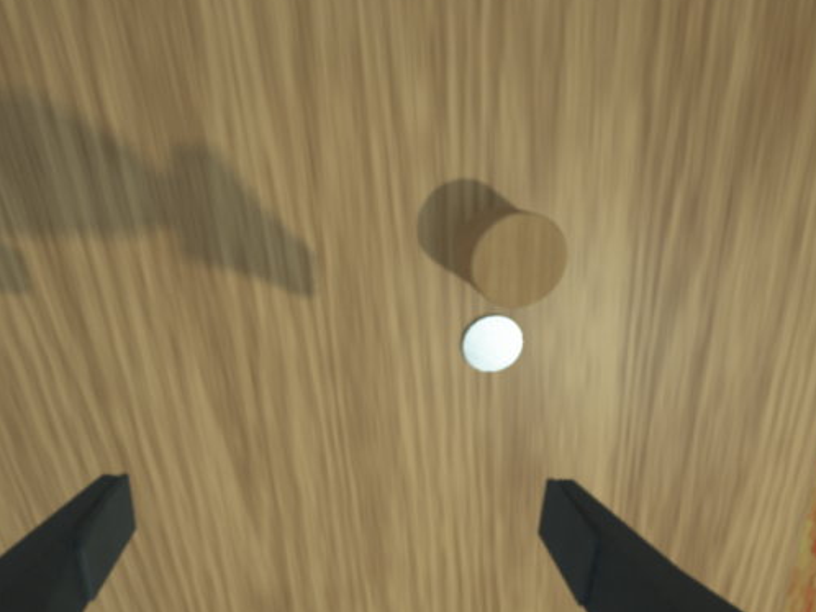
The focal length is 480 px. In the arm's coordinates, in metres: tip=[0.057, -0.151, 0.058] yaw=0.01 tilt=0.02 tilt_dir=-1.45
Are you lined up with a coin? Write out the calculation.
Coin: at (492, 343)
Where the gripper would land: (338, 353)
Error right in the picture ≈ 0.067 m
Error up in the picture ≈ 0.006 m
Picture right, in the arm's axes = (cos(yaw), sin(yaw)) = (cos(0.01), sin(0.01)) = (1.000, 0.010)
Picture up, in the arm's axes = (-sin(yaw), cos(yaw)) = (-0.010, 1.000)
Move = error right × picture right + error up × picture up = 0.067 × (1.000, 0.010) + 0.006 × (-0.010, 1.000) = (0.067, 0.007) m
Target = tip + move = (0.057, -0.151) + (0.067, 0.007) = (0.124, -0.144) m
Distance to move = √(0.067² + 0.007²) = 0.067 m
Lined up (within 0.02 m)? 0.067 ≥ 0.02, so no
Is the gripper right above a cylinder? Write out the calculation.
Cylinder: at (512, 256)
Where the gripper would land: (338, 353)
Error right in the picture ≈ 0.061 m
Error up in the picture ≈ 0.048 m
Picture right, in the arm's axes = (cos(yaw), sin(yaw)) = (cos(0.01), sin(0.01)) = (1.000, 0.010)
Picture up, in the arm's axes = (-sin(yaw), cos(yaw)) = (-0.010, 1.000)
Move = error right × picture right + error up × picture up = 0.061 × (1.000, 0.010) + 0.048 × (-0.010, 1.000) = (0.061, 0.049) m
Target = tip + move = (0.057, -0.151) + (0.061, 0.049) = (0.118, -0.102) m
Distance to move = √(0.061² + 0.049²) = 0.078 m
Lined up (within 0.02 m)? 0.078 ≥ 0.02, so no
